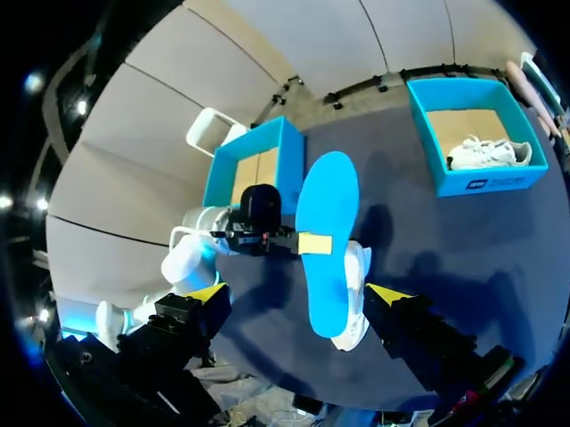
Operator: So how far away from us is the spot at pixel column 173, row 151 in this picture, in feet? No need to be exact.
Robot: 5
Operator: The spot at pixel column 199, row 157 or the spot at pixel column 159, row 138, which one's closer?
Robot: spot at pixel column 159, row 138
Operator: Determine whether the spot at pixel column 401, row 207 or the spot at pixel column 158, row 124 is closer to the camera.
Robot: spot at pixel column 401, row 207
